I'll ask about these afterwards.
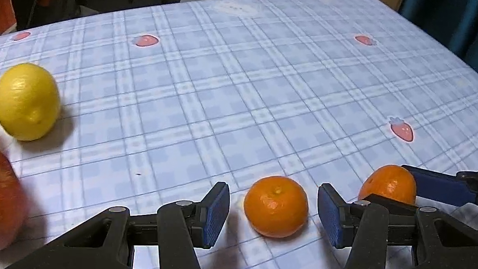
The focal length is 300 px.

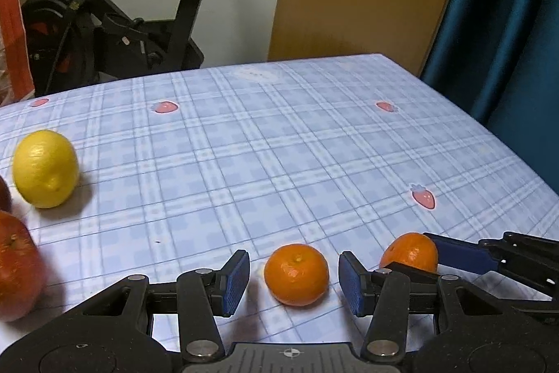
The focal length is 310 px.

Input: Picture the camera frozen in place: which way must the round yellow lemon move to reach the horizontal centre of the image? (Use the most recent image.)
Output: right
